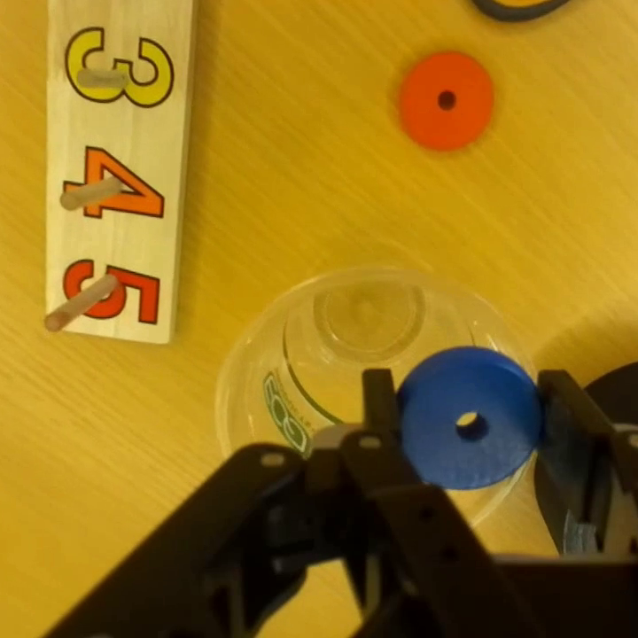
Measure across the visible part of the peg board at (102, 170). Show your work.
Actual span ≈ 5.5 cm
Opposite edges: (46, 170), (186, 172)
Span in the image = √((186 − 46)² + (172 − 170)²) = 140 px
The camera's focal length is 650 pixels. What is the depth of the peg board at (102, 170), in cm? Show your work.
Distance = focal length × actual span ÷ span in the image = 650 × 5.5 ÷ 140 = 25.5 cm
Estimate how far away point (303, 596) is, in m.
0.353
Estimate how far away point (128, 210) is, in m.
0.264
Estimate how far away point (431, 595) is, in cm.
7.9
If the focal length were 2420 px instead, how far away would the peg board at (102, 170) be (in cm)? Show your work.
Distance = focal length × actual span ÷ span in the image = 2420 × 5.5 ÷ 140 = 95.1 cm
